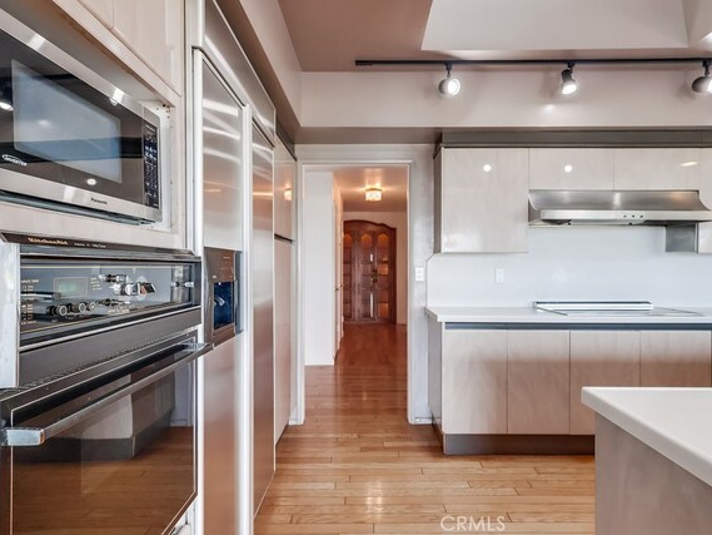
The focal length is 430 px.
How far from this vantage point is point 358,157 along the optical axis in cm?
317

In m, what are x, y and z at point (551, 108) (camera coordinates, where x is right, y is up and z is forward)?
(1.24, 1.00, 2.68)

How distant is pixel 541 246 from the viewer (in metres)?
3.07

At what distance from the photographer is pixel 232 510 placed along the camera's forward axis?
154 cm

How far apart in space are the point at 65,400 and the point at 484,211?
8.35ft

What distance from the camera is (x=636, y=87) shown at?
265cm

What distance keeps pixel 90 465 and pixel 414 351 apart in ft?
8.47

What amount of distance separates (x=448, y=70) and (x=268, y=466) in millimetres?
2367

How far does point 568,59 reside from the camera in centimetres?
249

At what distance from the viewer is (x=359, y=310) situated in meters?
8.59

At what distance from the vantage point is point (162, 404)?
1035mm

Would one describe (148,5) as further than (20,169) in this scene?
Yes

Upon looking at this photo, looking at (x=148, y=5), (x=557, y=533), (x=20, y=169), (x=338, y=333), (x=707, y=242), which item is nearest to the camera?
(x=20, y=169)

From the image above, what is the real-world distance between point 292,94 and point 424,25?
31.5 inches

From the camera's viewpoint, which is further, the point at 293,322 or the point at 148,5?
the point at 293,322

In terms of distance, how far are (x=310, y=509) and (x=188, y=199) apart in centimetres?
163

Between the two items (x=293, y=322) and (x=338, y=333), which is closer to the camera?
(x=293, y=322)

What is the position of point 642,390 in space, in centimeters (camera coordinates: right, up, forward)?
(73, -31, 107)

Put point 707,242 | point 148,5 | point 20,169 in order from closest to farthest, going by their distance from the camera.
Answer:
point 20,169, point 148,5, point 707,242

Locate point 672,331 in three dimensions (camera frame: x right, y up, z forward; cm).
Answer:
(189, -38, 251)

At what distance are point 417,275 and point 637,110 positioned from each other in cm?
175

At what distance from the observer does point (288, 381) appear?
2876mm

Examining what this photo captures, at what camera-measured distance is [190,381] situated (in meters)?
1.19
